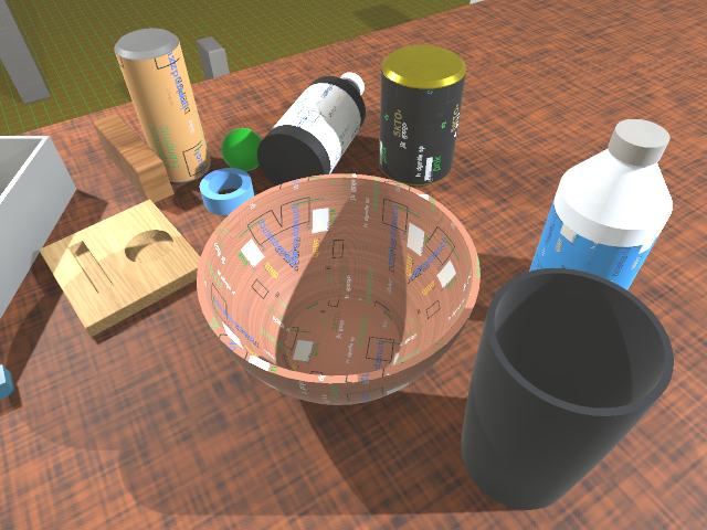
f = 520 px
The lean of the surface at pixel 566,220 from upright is 0°.
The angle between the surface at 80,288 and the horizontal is 0°.
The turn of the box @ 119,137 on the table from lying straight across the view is 51°.
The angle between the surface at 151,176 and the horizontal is 90°.
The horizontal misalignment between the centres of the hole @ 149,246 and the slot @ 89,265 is 2 inches.
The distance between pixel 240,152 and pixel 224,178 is 1 inch.
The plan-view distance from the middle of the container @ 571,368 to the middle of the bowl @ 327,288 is 5 inches.
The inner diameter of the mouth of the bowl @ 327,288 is 6 inches.
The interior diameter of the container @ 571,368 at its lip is 3 inches.
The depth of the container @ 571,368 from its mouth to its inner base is 5 inches.
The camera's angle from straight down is 43°.
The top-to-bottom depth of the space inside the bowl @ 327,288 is 3 inches.
